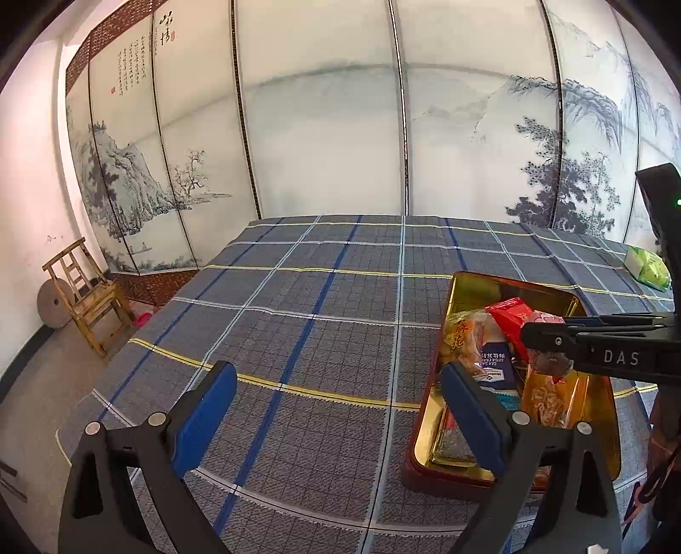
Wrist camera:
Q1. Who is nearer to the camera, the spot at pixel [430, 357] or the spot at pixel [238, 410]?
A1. spot at pixel [238, 410]

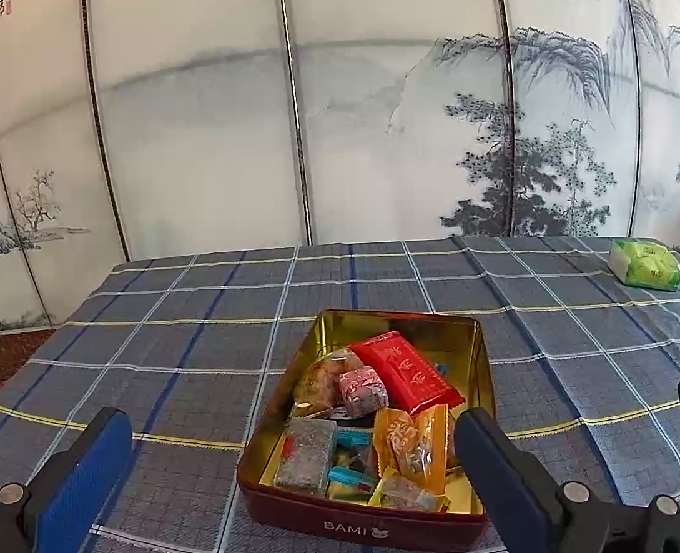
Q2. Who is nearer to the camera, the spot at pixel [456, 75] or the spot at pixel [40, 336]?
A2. spot at pixel [456, 75]

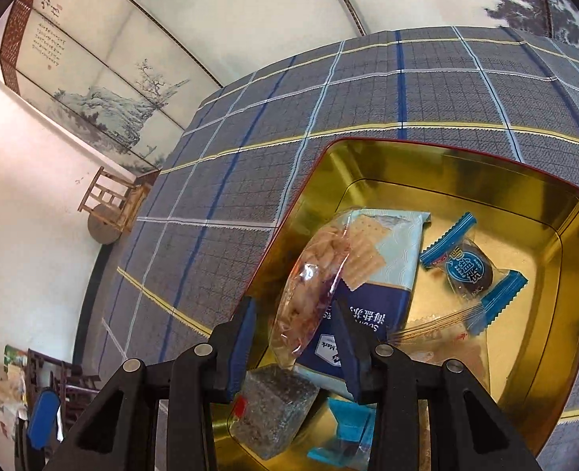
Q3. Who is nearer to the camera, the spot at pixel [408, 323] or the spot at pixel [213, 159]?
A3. spot at pixel [408, 323]

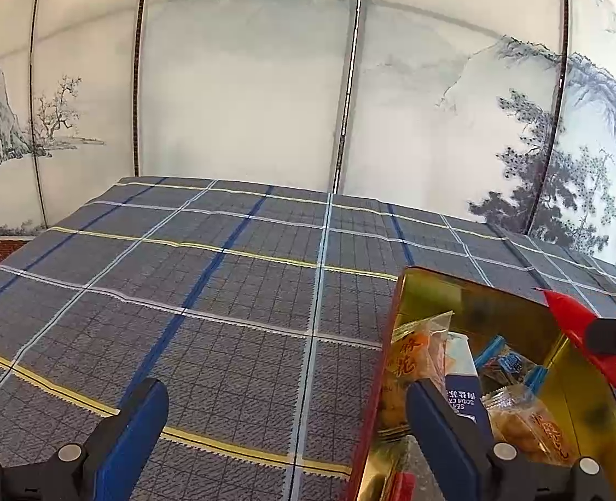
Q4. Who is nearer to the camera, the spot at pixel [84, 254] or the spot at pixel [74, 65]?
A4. spot at pixel [84, 254]

